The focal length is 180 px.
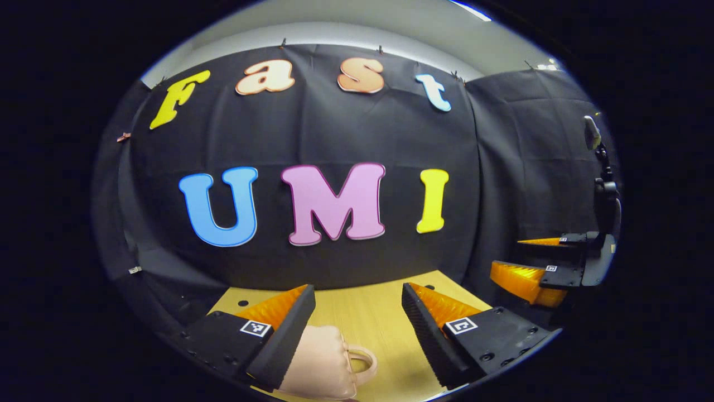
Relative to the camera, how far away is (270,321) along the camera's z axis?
0.071 m
